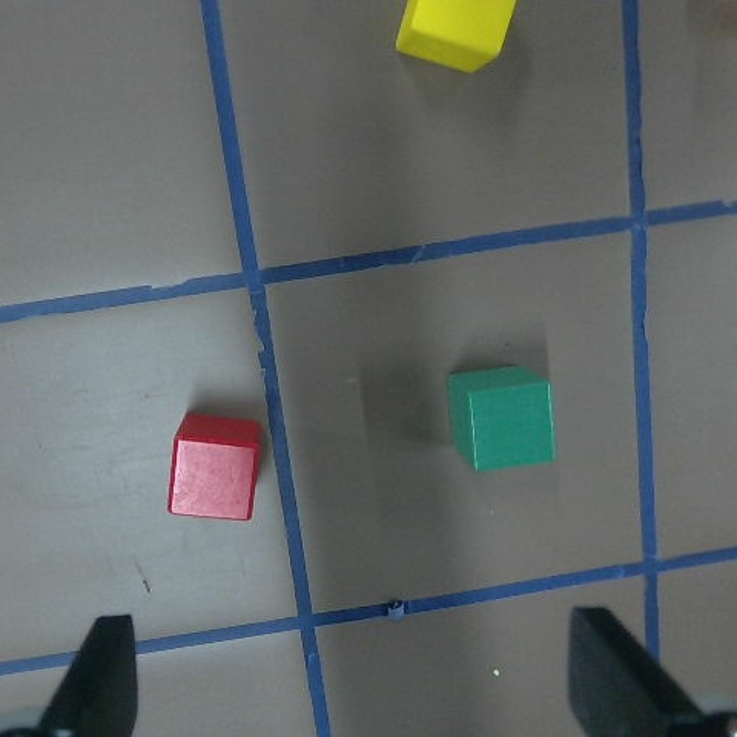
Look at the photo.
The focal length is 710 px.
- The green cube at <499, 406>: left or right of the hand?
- Right.
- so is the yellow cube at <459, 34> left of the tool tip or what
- No.
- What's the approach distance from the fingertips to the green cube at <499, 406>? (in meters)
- 0.253 meters.
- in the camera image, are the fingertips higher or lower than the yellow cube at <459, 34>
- Lower.
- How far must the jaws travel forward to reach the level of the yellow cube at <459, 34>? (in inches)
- 9.1 inches.
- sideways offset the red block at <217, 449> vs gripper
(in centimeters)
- 5.7 centimeters left.
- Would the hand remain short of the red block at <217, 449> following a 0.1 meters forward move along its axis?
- Yes.
